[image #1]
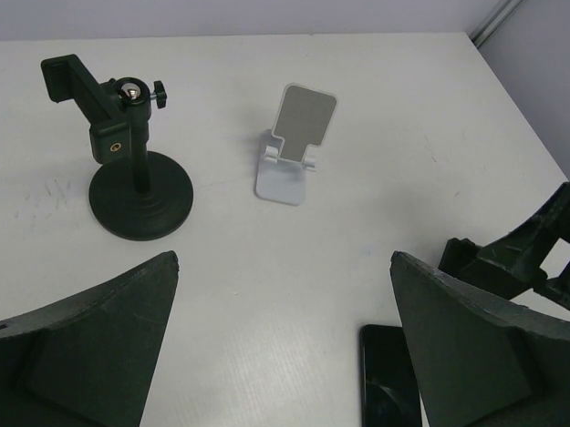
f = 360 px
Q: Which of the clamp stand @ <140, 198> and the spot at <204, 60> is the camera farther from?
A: the spot at <204, 60>
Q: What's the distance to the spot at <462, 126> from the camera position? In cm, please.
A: around 64.5 cm
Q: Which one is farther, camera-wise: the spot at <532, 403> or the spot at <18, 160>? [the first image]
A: the spot at <18, 160>
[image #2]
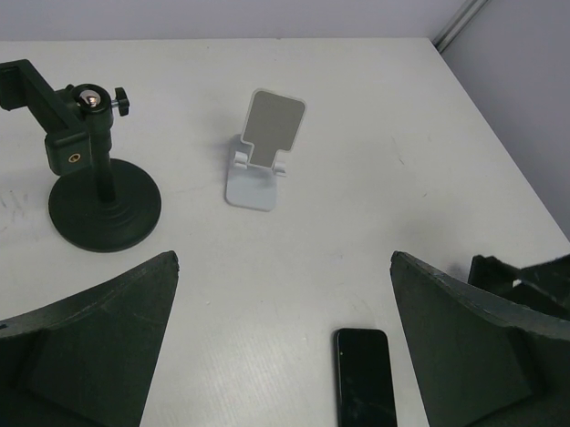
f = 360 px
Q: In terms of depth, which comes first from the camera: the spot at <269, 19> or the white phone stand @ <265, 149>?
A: the white phone stand @ <265, 149>
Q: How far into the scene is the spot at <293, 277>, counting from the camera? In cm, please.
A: around 44.0 cm
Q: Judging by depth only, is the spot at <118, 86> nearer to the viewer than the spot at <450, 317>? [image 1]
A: no
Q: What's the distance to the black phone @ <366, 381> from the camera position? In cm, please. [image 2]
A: around 40.7 cm
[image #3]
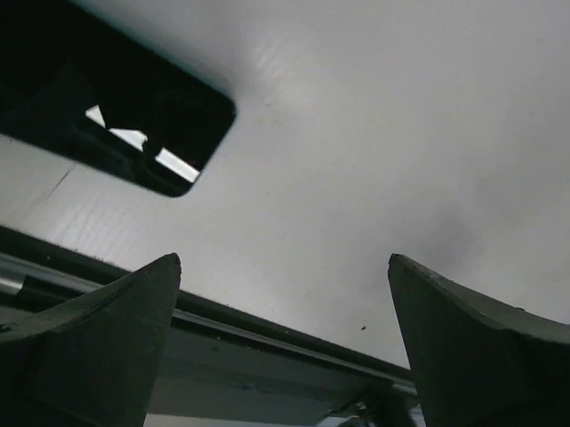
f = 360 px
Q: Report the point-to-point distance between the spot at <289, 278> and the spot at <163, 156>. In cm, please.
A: around 15.7 cm
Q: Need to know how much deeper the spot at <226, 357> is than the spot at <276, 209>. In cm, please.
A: around 9.5 cm
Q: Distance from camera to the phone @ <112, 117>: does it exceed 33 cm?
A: no
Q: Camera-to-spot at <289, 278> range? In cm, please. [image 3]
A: around 31.1 cm
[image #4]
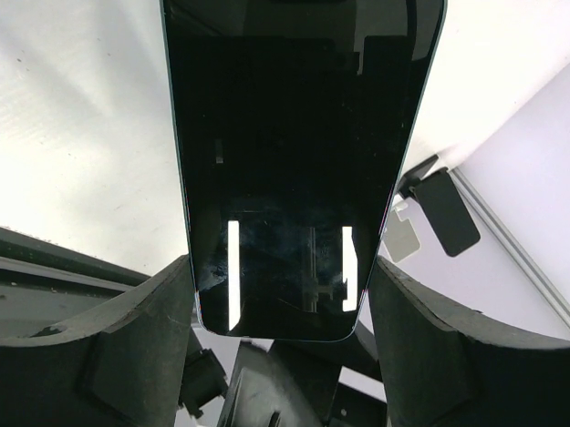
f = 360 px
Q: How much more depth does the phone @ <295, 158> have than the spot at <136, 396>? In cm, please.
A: around 2.9 cm
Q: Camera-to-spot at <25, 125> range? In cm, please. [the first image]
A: around 41.0 cm
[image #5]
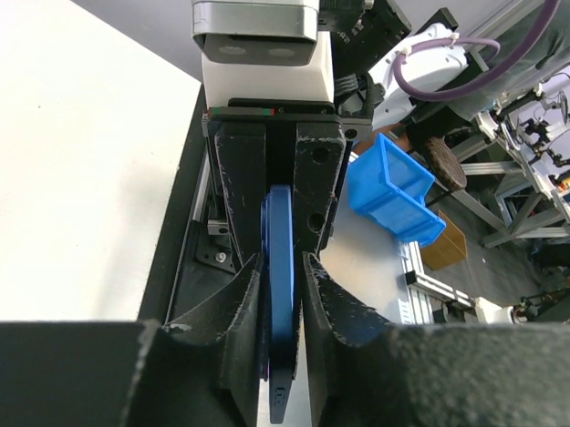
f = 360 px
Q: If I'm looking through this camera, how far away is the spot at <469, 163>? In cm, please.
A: around 295.9 cm
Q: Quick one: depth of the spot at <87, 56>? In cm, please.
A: around 51.8 cm
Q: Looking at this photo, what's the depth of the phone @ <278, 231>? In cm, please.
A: around 13.1 cm
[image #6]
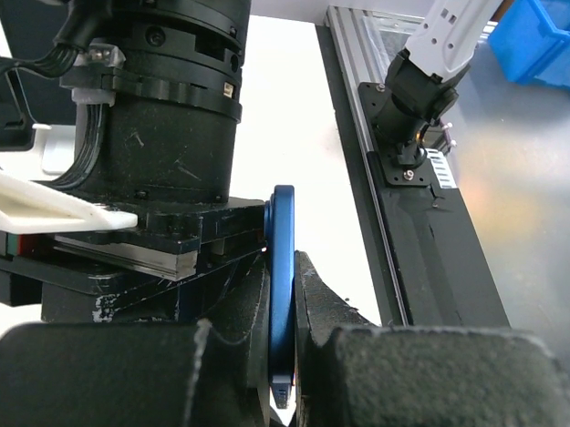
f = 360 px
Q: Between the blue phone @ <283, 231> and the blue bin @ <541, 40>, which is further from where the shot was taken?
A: the blue bin
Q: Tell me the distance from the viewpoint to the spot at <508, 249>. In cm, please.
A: around 49.4 cm
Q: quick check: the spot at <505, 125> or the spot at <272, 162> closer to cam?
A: the spot at <272, 162>
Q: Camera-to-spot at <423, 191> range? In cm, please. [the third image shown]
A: around 29.7 cm
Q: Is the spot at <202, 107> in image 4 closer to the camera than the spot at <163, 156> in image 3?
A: yes
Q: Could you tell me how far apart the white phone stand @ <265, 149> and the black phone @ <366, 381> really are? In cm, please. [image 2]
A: around 29.6 cm
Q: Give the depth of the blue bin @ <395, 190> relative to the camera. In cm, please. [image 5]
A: around 70.1 cm
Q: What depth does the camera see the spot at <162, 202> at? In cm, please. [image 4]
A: around 23.8 cm
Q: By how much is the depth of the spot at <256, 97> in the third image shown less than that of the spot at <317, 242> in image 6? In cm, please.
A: 23.6 cm
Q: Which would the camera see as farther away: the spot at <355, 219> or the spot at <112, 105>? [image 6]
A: the spot at <355, 219>
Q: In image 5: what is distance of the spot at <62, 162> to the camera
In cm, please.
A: around 42.3 cm
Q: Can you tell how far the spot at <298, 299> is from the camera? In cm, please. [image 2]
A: around 42.9 cm
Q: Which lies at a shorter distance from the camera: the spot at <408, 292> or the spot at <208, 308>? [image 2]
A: the spot at <408, 292>
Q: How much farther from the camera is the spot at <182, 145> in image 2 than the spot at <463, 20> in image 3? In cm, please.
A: 25.3 cm
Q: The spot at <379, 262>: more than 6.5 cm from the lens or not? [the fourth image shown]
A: yes
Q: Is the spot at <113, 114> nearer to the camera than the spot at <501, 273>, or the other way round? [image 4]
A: the spot at <113, 114>
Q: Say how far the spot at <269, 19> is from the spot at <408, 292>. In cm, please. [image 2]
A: around 57.6 cm
